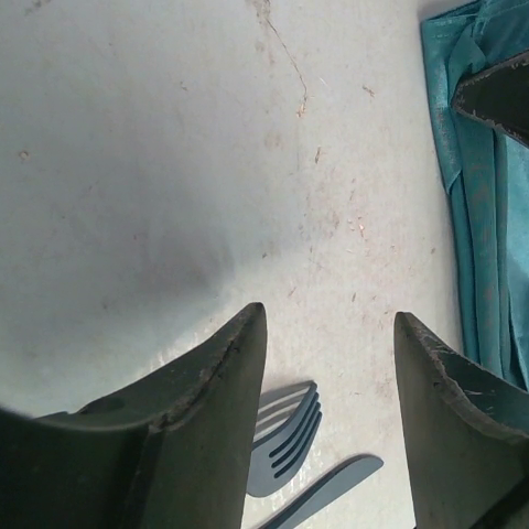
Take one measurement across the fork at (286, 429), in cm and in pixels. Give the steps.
Physical span ~ 4.2 cm
Edge pixels: (278, 490), (293, 386)
Span in the image = sqrt((293 - 278)**2 + (490 - 386)**2) = 105 px
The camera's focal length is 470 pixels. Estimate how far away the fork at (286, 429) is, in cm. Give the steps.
Depth = focal length * physical span / span in the image = 470 * 4.2 / 105 = 18.8 cm
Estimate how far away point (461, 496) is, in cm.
6.9
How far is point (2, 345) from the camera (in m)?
0.11
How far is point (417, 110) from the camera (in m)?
0.21
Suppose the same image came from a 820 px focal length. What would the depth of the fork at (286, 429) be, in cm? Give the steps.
Depth = focal length * physical span / span in the image = 820 * 4.2 / 105 = 32.8 cm
